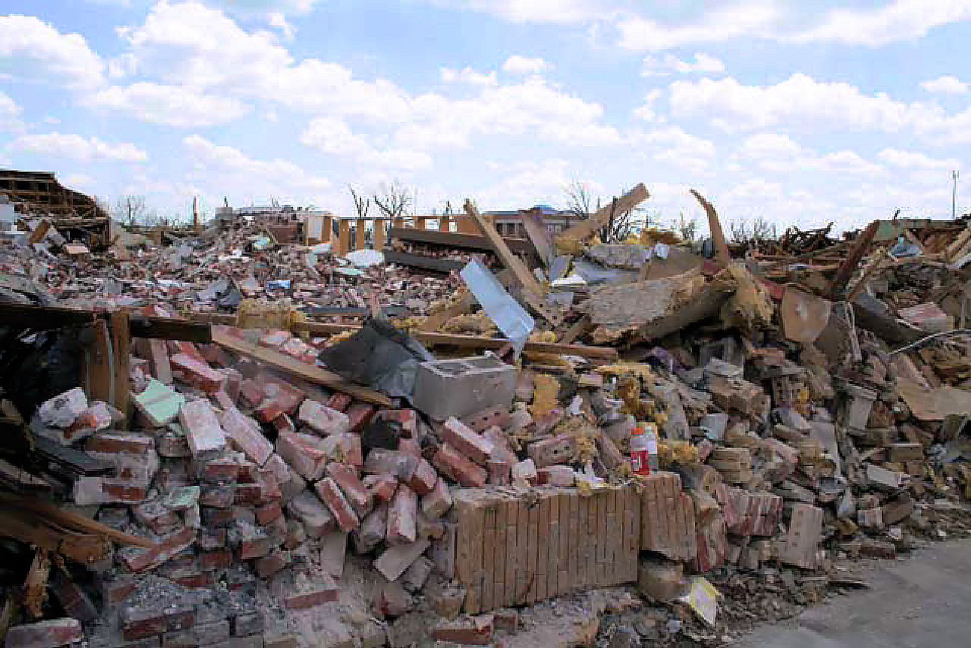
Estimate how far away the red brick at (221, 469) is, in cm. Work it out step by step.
Endpoints: (198, 471), (239, 471)
True size: about 22.0 cm
Size in the image = 239 - 198 = 41 px
Focal length: about 680 px
Depth = focal length * true size / size in the image = 680 * 22.0 / 41 = 364.9 cm
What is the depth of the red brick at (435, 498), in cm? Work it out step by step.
Endpoints: (448, 484), (422, 512)
True size: about 23.6 cm
Size in the image = sqrt((448 - 422)^2 + (512 - 484)^2) = 38 px
Depth = focal length * true size / size in the image = 680 * 23.6 / 38 = 422.3 cm
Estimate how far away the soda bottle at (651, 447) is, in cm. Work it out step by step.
Endpoints: (650, 423), (653, 471)
True size: about 38.2 cm
Size in the image = sqrt((653 - 650)^2 + (471 - 423)^2) = 48 px
Depth = focal length * true size / size in the image = 680 * 38.2 / 48 = 541.2 cm
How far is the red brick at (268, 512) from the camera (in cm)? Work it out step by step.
Endpoints: (255, 517), (282, 509)
True size: about 15.4 cm
Size in the image = sqrt((282 - 255)^2 + (517 - 509)^2) = 28 px
Depth = focal length * true size / size in the image = 680 * 15.4 / 28 = 374.0 cm
